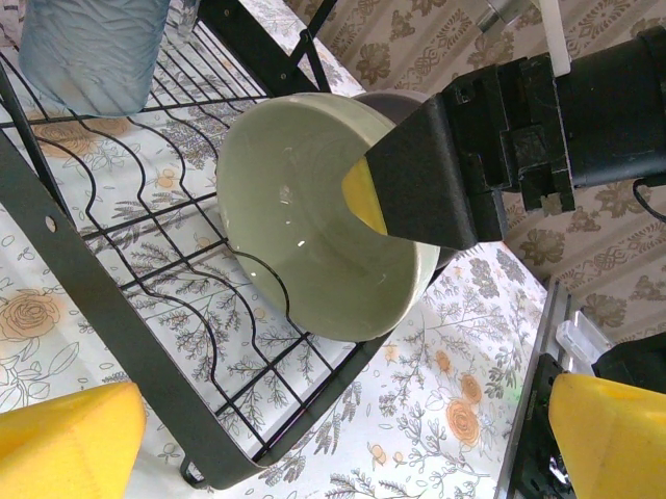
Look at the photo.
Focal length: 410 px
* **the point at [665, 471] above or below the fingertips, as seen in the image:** below
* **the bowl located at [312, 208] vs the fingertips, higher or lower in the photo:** higher
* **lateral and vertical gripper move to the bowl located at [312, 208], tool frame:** 1.9 cm to the left, 2.6 cm down
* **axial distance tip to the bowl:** 19.9 cm
